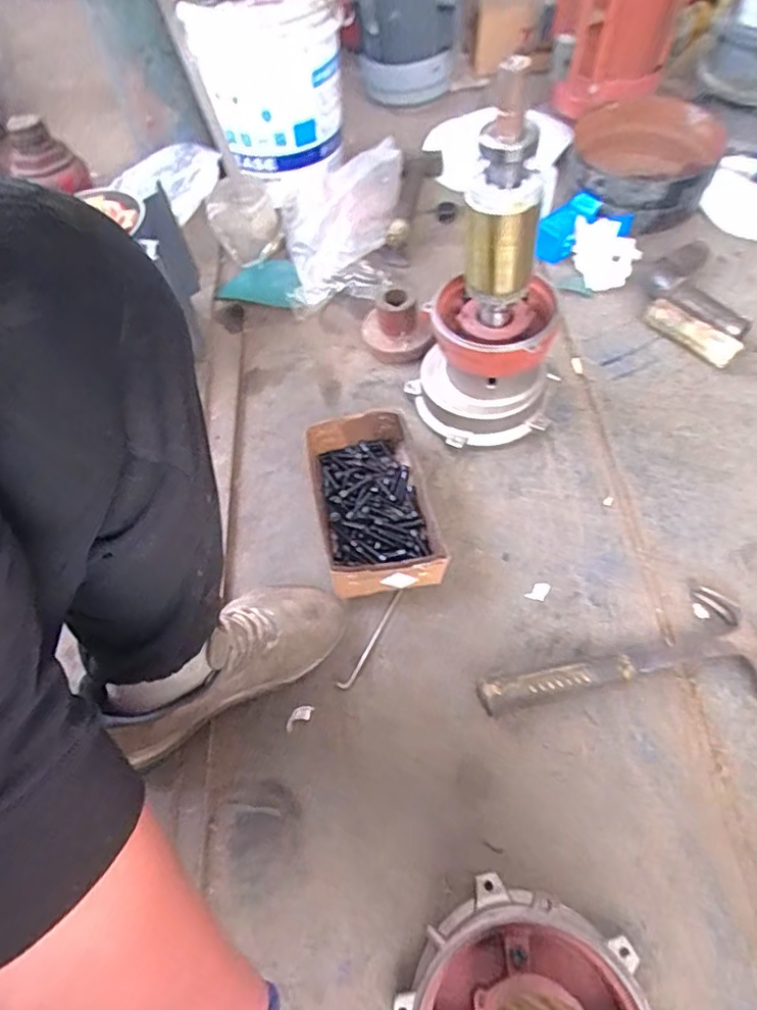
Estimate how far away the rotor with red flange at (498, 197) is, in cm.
67.6
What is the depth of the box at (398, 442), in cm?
78.1
